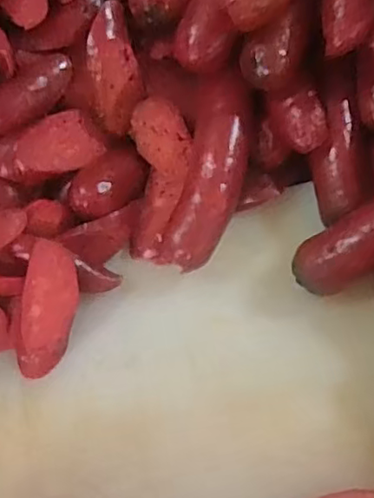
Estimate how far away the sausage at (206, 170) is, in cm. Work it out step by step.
Edges: (236, 70), (187, 272)
True size: about 14.2 cm
Size in pixels = sqrt((236 - 187)^2 + (272 - 70)^2) = 208 px
Focal length: about 600 px
Distance = focal length * true size / size in pixels = 600 * 14.2 / 208 = 41.0 cm
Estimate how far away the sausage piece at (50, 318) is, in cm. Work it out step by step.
Edges: (62, 246), (27, 378)
True size: about 9.0 cm
Size in pixels = sqrt((62 - 27)^2 + (378 - 246)^2) = 137 px
Distance = focal length * true size / size in pixels = 600 * 9.0 / 137 = 39.4 cm
